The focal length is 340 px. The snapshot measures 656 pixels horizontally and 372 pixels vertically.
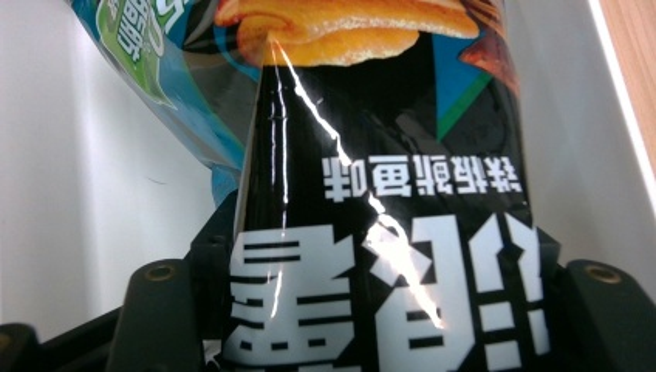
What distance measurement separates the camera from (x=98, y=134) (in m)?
0.14

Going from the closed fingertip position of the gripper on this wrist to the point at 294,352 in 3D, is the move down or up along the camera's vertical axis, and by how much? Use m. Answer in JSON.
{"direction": "down", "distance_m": 0.023}

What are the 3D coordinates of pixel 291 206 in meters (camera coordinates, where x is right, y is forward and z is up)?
(-0.006, 0.061, -0.004)

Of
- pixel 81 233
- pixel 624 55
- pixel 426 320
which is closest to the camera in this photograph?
pixel 426 320

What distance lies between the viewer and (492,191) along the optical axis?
0.212ft

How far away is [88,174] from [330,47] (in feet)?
0.41

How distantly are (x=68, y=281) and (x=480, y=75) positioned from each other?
15.2 cm

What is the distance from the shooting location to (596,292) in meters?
0.06

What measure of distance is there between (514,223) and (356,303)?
3.4 centimetres

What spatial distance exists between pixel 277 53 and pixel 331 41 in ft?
0.03

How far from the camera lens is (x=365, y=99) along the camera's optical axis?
2.48 inches

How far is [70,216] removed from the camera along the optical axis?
0.425 feet

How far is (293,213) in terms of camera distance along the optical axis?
6.1 centimetres

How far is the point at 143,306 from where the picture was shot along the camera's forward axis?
6.2cm

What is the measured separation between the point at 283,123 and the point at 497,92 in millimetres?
43

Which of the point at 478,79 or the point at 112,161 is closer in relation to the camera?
the point at 478,79

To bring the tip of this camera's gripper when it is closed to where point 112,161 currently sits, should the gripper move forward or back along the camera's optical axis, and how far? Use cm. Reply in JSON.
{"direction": "forward", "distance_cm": 2.9}

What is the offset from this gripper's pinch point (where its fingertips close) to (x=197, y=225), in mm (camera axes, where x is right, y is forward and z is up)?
(-66, 34, -11)

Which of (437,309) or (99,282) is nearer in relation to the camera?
(437,309)

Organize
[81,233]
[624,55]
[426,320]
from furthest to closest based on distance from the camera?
1. [624,55]
2. [81,233]
3. [426,320]

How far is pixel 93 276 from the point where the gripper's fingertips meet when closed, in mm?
107

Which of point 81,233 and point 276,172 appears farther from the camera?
point 81,233

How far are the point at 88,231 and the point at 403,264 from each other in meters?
0.13

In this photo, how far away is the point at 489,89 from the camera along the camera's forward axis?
0.07 metres

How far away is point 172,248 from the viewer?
5.59 inches

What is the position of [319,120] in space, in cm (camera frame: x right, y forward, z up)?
(-0.1, 6.1, 1.2)

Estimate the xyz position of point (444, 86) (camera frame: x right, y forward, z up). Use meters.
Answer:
(0.023, 0.066, 0.020)
